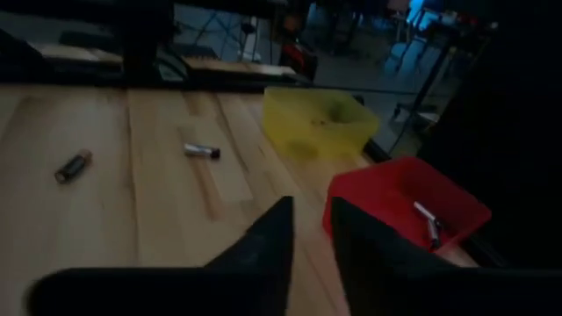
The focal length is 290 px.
Give the depth of the point at (170, 154) relative to the camera. Report lengths in cm.
~39.0 centimetres

Who's closer to the camera, the point at (102, 167) or the point at (365, 82)?
the point at (102, 167)

How far does the point at (366, 180) lie from the point of view of this shot in cm?
~37.0 centimetres

Order the point at (92, 177) and the point at (104, 79) by distance to the camera: which is closest?
the point at (92, 177)

